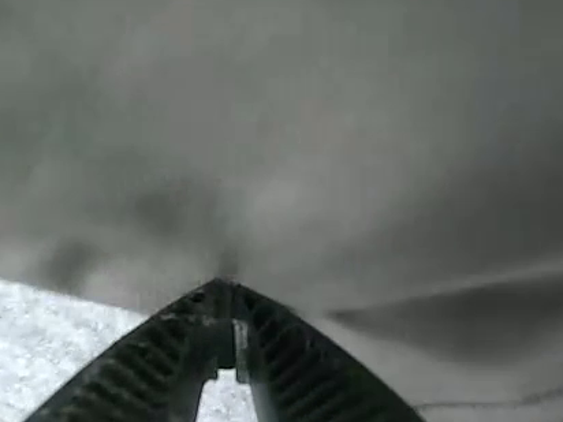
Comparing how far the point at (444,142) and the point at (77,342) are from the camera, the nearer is the point at (444,142).
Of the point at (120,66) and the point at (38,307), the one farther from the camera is the point at (38,307).
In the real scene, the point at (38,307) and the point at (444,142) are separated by 4.8 inches, point to point.
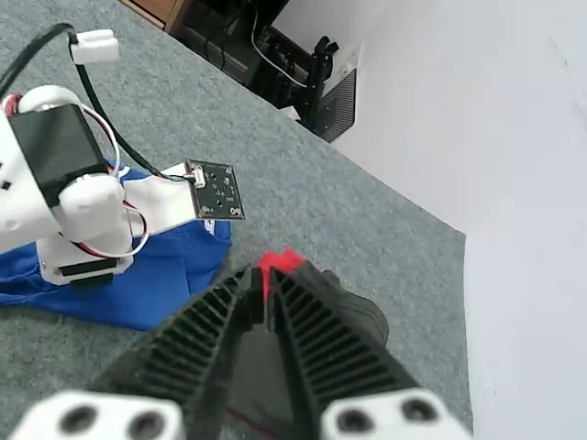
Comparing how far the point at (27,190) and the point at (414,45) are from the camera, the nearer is the point at (27,190).
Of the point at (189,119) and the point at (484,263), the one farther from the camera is the point at (484,263).
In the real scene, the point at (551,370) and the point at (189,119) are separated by 21.1 inches, point to point.
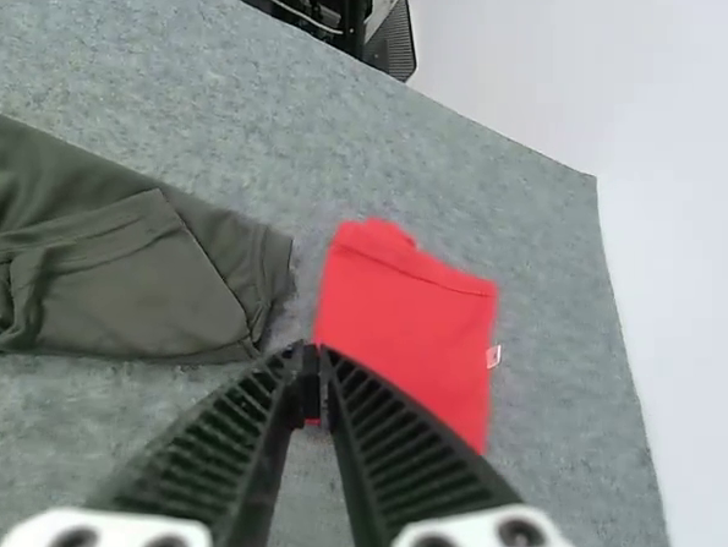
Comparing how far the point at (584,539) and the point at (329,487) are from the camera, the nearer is the point at (329,487).
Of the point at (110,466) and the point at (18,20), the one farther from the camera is the point at (18,20).
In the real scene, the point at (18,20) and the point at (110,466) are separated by 12.6 inches, point to point.
